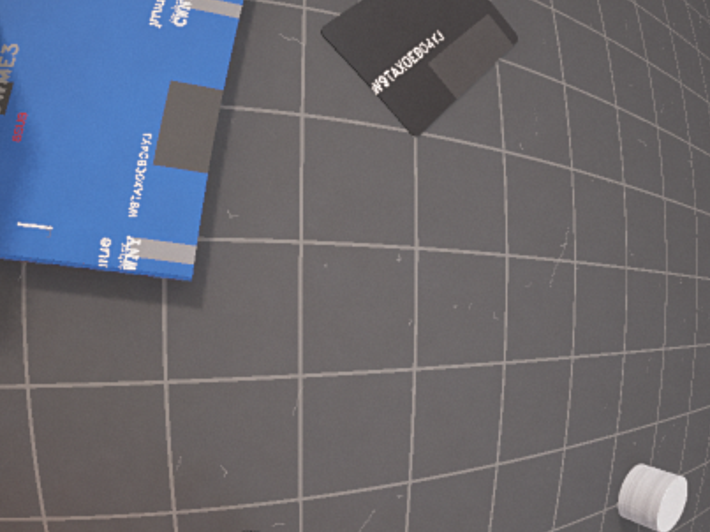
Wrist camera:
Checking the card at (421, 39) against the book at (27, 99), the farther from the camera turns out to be the card.
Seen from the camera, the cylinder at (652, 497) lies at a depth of 21 cm.
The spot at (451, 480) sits 18 cm from the camera.
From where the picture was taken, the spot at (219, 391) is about 15 cm away.
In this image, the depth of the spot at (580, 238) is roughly 22 cm.
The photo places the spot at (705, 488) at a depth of 29 cm.
